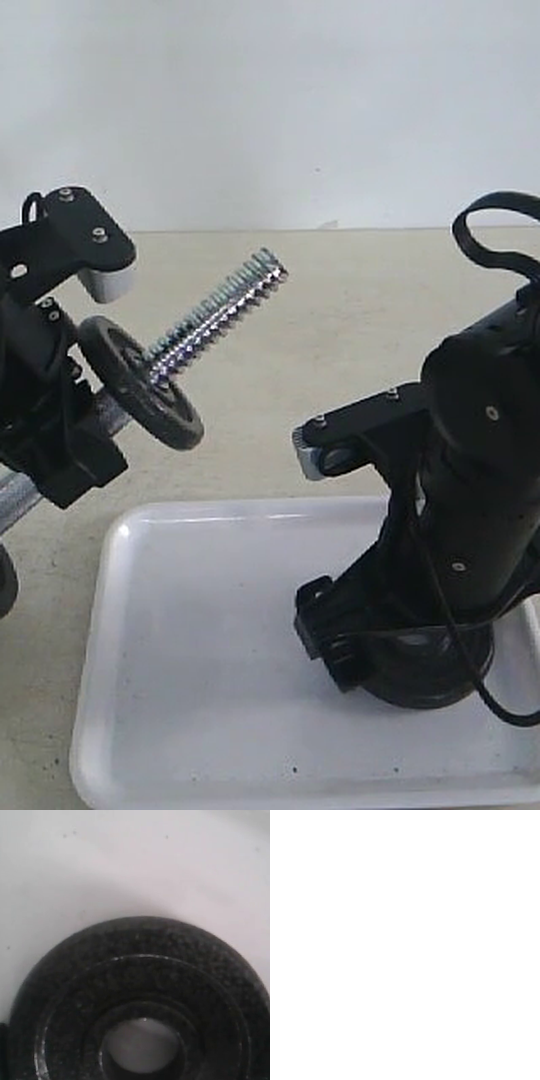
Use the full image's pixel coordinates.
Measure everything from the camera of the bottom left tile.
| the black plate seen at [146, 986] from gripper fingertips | 30 mm |
